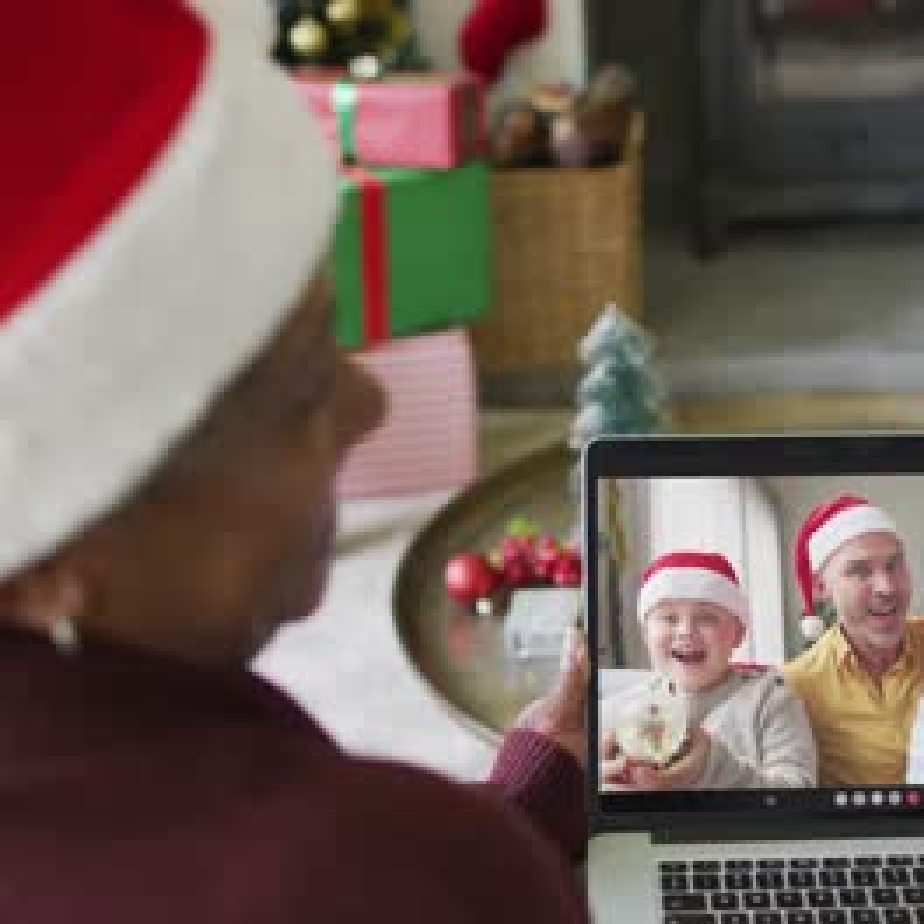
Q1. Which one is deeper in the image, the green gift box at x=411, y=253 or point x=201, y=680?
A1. The green gift box at x=411, y=253.

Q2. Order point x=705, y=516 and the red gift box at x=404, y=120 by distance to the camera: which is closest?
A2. Point x=705, y=516.

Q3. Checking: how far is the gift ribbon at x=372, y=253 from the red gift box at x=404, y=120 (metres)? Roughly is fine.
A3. 0.2 m.

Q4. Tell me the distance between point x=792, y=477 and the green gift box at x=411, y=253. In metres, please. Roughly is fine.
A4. 1.8 m.

